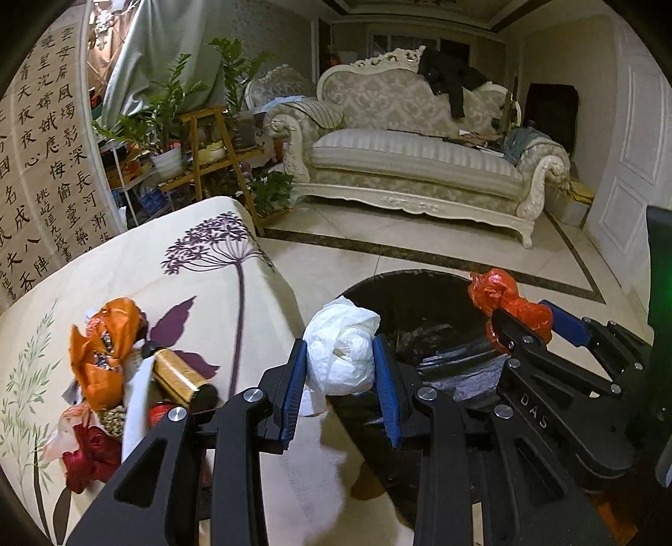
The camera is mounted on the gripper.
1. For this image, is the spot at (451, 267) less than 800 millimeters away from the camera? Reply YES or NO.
NO.
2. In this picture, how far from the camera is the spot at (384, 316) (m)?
0.360 meters.
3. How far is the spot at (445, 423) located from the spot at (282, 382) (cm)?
5.7 centimeters.
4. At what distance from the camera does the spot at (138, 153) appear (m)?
1.048 meters.
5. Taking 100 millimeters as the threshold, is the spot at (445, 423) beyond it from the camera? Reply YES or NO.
NO.
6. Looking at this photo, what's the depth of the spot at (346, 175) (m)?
1.440 meters.
